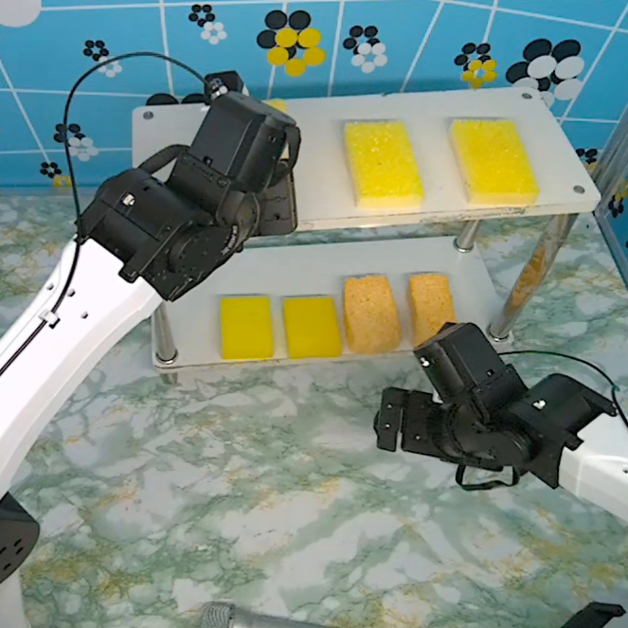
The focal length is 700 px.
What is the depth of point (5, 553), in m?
0.483
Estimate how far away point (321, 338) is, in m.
0.956
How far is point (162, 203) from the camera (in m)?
0.472
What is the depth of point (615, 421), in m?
0.547
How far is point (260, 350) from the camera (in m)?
0.951
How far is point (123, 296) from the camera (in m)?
0.452
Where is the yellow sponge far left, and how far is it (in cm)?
(244, 322), 97.2 cm
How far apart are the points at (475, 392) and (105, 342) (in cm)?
34.3
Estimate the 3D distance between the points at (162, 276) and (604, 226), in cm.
105.4
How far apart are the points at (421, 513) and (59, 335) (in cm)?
62.1
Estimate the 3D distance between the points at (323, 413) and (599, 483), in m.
0.464
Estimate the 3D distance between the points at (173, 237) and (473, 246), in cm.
73.5
